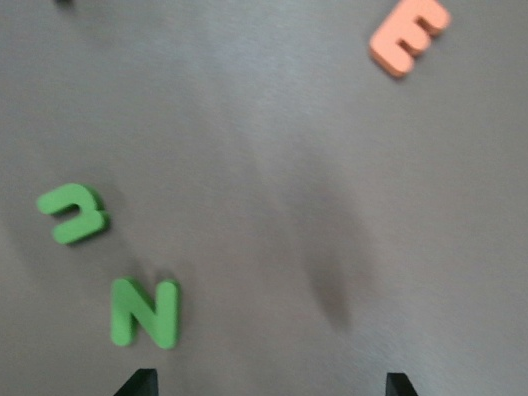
For the orange letter seen at (401, 37) to end up at the small green letter seen at (92, 220), does it shift right or left?
left
Which vertical direction in the image leads the gripper toward the orange letter seen at (401, 37)?
up
Is advancing the gripper 0.03 m too little to take its fingertips up to the orange letter seen at (401, 37)? Yes or no?
No
To put the orange letter seen at (401, 37) at the small green letter seen at (92, 220), which way in the frame must it move? Answer with up or down.
down
